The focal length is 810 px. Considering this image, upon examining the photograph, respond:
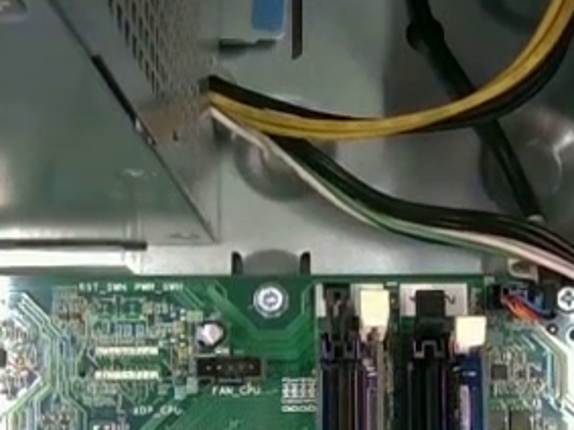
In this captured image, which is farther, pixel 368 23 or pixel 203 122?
pixel 368 23

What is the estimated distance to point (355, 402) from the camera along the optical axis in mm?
182

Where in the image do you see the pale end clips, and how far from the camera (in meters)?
[420,301], 0.189 meters

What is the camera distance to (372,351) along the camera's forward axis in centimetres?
18.4

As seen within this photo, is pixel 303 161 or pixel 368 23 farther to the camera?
pixel 368 23

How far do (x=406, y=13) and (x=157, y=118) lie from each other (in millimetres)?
119

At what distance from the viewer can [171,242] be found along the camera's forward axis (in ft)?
0.654

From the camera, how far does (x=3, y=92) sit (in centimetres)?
9.4

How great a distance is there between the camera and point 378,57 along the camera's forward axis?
0.712ft

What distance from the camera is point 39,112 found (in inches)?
3.98

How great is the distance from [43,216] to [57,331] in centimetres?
3.7

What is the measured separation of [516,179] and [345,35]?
0.059m

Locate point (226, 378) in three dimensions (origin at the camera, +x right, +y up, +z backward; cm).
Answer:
(-1.4, -3.9, -19.0)

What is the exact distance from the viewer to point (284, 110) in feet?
0.601

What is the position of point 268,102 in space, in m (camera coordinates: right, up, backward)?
(-0.004, 0.025, -0.185)

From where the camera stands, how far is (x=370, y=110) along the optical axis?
214 millimetres

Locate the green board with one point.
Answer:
(132,400)

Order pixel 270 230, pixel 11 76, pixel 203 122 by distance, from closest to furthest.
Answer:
pixel 11 76, pixel 203 122, pixel 270 230
